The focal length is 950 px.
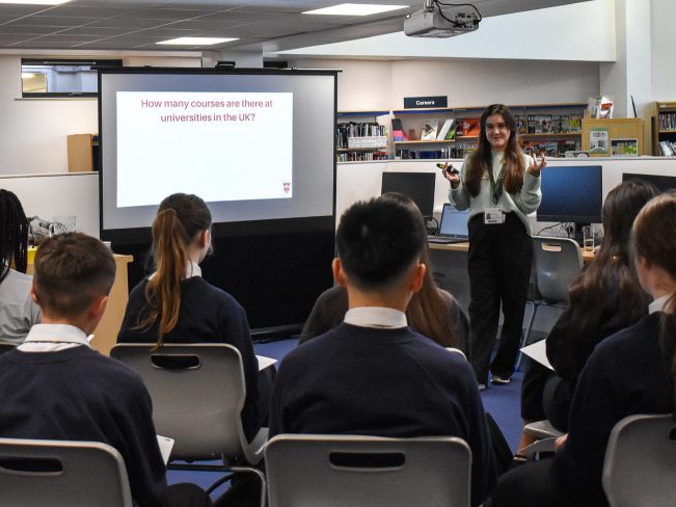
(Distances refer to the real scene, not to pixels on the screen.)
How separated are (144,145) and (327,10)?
288 cm

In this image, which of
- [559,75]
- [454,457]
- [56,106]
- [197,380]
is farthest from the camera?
[559,75]

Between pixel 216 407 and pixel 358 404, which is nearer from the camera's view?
pixel 358 404

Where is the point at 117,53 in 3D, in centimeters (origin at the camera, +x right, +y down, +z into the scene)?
(-271, -246, 1143)

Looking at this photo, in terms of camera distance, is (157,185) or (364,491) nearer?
(364,491)

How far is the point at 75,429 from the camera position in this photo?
6.05 feet

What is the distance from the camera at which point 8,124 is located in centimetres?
1118

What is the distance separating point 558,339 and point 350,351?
1.05 metres

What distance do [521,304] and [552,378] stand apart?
248 centimetres

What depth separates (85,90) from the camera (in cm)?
1197

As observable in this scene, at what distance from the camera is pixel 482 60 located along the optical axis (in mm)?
13580

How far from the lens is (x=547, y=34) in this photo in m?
13.0

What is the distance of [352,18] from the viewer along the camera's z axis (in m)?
9.03

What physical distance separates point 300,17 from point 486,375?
4501 millimetres

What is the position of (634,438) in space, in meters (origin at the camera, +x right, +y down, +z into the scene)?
(0.59, 0.37, 1.96)

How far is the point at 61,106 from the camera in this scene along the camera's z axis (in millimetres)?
11597

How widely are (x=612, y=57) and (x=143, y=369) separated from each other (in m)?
11.7

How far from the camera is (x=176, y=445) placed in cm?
296

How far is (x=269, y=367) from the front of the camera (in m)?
3.26

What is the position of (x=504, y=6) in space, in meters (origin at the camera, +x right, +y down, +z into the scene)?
(1.44, -2.14, 8.28)

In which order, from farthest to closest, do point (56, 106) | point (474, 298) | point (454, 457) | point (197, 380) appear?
point (56, 106), point (474, 298), point (197, 380), point (454, 457)

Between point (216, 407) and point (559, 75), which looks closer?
point (216, 407)

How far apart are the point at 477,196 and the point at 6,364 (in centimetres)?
380
